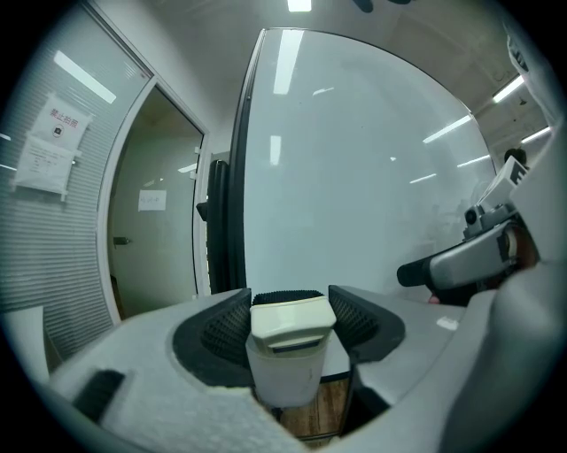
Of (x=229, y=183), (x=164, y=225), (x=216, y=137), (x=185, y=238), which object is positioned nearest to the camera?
(x=229, y=183)

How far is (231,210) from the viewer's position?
13.9 centimetres

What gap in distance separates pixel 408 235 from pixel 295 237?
0.17 m

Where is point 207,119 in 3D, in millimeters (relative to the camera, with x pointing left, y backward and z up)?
(946, -1233, 1303)

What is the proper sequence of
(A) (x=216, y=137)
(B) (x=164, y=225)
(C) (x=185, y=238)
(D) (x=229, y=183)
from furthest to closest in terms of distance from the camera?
(A) (x=216, y=137)
(C) (x=185, y=238)
(B) (x=164, y=225)
(D) (x=229, y=183)

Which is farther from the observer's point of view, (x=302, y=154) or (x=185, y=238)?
(x=185, y=238)

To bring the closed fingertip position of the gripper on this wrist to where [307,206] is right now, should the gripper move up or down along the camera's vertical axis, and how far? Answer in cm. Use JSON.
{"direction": "up", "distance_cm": 7.5}

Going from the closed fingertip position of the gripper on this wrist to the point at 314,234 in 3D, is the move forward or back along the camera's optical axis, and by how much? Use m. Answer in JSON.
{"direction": "forward", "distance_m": 0.038}

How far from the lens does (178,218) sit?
46.08 inches

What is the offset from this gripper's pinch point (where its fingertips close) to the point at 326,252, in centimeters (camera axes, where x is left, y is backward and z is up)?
(-3.9, -3.8, 2.2)

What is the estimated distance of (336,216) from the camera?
150mm

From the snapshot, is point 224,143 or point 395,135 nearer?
point 395,135

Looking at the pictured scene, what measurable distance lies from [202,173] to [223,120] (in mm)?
861

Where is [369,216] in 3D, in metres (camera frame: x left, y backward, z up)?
(-0.107, -0.152, 0.012)

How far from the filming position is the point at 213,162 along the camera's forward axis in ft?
0.43

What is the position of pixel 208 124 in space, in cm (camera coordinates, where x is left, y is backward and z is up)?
(95.1, -128.4, 125.9)

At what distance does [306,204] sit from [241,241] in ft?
0.27

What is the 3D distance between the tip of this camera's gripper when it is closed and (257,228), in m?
0.07

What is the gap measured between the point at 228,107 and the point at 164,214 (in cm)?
165.7

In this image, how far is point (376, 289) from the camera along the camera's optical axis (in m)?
0.15

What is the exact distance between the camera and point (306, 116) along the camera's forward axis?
0.15 metres

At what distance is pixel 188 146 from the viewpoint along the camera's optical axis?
1.16 m

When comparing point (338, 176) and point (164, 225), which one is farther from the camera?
point (164, 225)

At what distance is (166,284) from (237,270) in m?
1.50

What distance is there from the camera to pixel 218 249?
0.13 meters

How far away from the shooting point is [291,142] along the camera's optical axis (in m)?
0.15

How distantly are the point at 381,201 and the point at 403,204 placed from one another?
43mm
